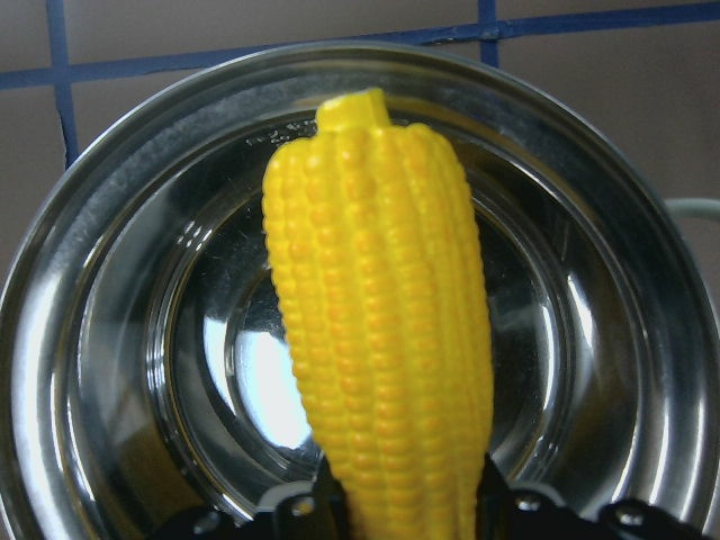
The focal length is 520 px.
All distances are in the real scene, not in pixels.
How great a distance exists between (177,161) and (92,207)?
0.032m

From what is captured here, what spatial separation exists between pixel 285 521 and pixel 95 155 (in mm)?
127

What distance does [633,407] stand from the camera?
187 mm

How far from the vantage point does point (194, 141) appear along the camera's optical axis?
17.4cm

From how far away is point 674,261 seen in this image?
167 millimetres

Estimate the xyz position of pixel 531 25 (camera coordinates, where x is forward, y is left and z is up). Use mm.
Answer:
(286, -93, 135)

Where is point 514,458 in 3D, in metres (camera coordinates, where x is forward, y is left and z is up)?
(0.237, -0.070, -0.085)

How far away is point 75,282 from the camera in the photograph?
0.180m

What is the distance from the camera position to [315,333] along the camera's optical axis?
0.112 meters

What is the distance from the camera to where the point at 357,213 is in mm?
106

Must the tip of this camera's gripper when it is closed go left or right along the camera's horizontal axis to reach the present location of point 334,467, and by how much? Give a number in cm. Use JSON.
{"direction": "left", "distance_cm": 1.9}

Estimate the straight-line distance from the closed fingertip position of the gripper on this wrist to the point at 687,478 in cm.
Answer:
9.4

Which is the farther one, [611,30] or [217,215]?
[611,30]

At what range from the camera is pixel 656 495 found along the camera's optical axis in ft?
0.567

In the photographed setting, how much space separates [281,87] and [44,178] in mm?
217

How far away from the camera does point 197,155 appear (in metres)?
0.181

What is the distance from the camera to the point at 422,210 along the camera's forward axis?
4.29 inches

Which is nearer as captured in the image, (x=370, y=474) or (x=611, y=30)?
(x=370, y=474)

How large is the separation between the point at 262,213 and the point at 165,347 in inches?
2.94

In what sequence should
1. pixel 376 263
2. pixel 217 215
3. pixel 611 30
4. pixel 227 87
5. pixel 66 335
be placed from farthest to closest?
pixel 611 30 > pixel 217 215 > pixel 66 335 > pixel 227 87 > pixel 376 263

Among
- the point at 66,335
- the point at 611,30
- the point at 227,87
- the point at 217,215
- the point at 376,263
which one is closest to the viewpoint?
the point at 376,263

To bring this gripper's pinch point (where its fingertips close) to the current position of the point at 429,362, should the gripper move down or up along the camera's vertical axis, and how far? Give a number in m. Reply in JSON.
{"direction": "up", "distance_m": 0.039}

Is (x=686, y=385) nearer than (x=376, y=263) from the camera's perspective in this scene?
No

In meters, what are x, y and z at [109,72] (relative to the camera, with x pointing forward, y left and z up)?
(0.294, 0.142, 0.113)

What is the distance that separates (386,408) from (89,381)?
138 millimetres

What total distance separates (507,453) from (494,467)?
0.392 ft

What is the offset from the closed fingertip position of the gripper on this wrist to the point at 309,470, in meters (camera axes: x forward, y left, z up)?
(0.102, 0.038, -0.042)
